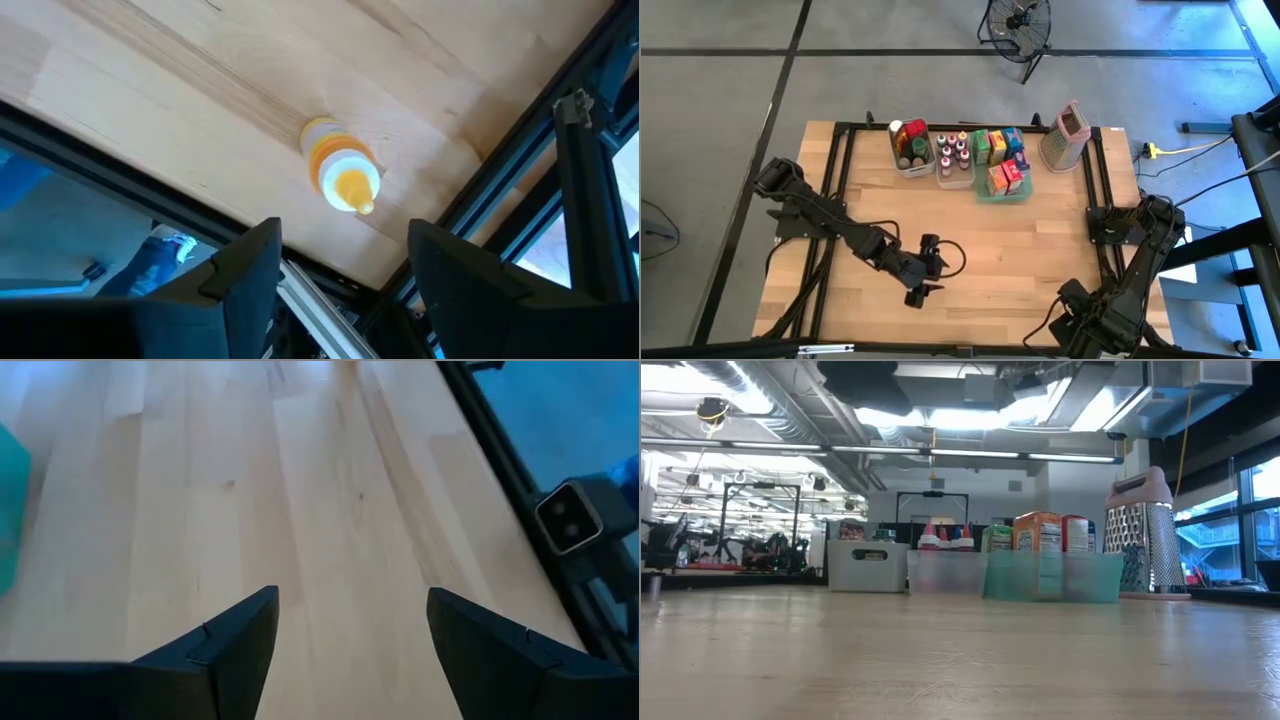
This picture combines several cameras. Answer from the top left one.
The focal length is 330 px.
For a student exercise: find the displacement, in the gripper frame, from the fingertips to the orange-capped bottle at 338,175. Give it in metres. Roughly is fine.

0.00 meters left / 0.00 meters up / 0.04 meters forward.

